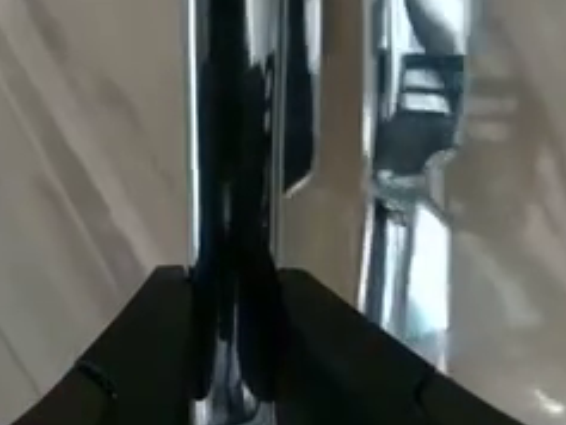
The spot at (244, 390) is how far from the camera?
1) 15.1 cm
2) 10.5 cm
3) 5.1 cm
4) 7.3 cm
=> 2) 10.5 cm
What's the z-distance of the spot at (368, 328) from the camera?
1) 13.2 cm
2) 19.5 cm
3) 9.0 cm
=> 3) 9.0 cm
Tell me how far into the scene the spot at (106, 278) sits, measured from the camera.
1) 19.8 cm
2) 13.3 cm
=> 1) 19.8 cm
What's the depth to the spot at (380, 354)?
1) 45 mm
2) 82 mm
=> 2) 82 mm
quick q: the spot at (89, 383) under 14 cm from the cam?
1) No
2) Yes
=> 2) Yes
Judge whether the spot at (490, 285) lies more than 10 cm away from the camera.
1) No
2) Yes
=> 2) Yes
